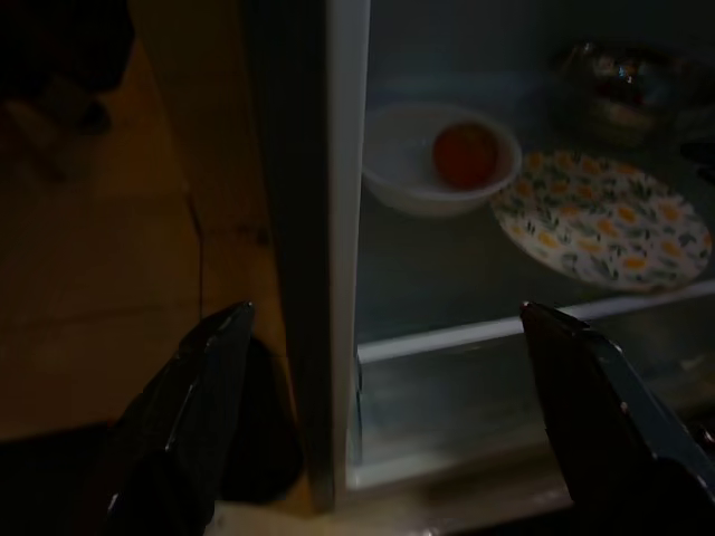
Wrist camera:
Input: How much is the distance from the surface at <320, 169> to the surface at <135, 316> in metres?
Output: approx 0.783 m
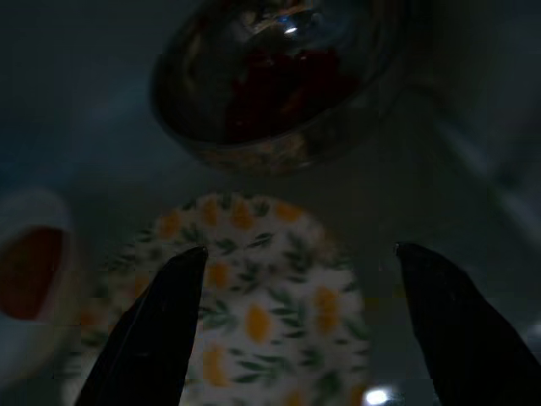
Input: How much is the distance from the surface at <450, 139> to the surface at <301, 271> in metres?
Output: approx 0.120 m
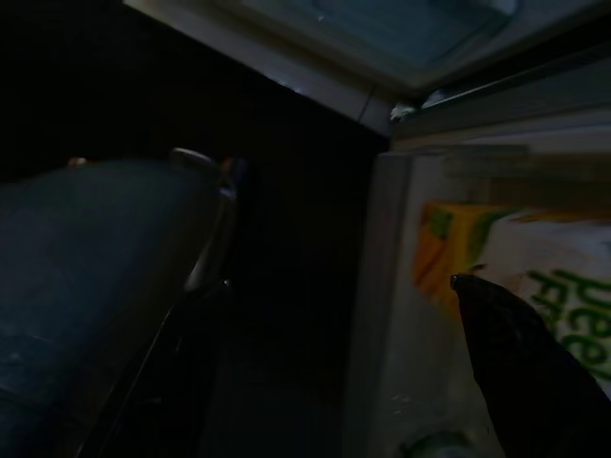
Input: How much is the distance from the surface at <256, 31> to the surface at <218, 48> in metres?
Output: approx 0.068 m
